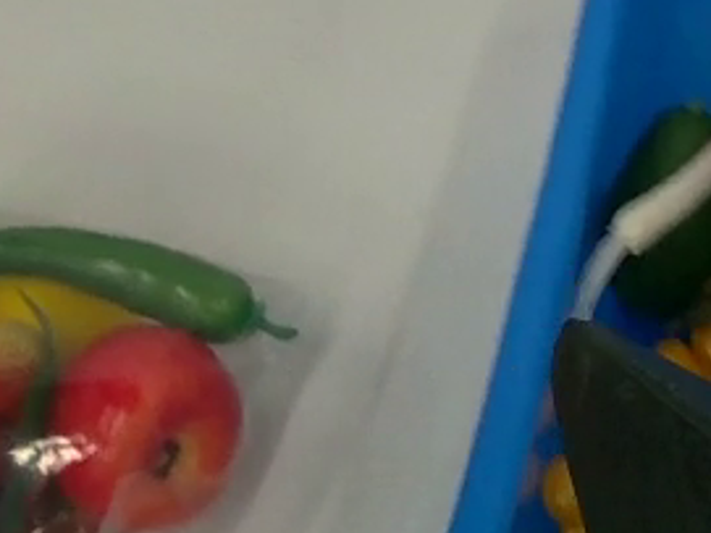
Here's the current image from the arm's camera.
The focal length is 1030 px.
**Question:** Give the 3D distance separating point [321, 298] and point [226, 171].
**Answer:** 9.5 centimetres.

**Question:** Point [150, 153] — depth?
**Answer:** 56.2 centimetres.

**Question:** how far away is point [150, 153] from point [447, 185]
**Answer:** 16.4 centimetres.

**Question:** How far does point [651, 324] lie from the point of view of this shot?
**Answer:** 45.0 centimetres.

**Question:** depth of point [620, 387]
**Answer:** 12.8 centimetres.

